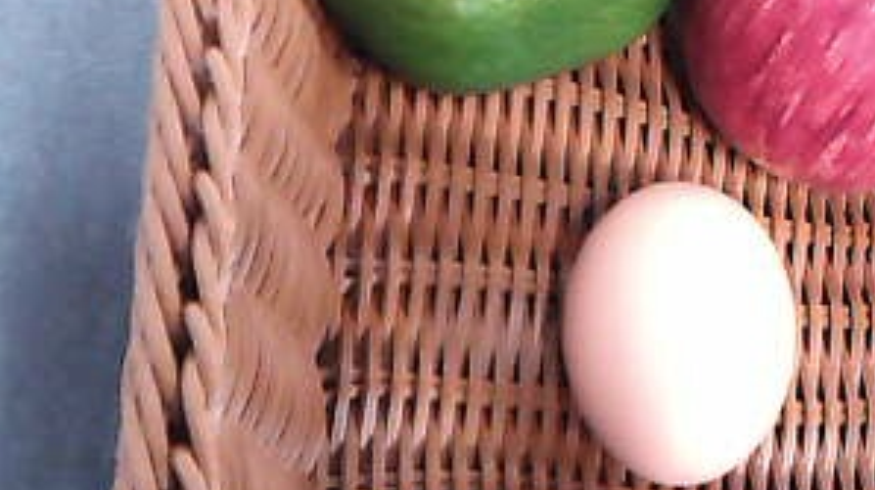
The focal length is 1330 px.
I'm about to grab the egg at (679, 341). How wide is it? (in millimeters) 44 mm.
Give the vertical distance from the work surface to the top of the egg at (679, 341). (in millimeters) 50 mm.
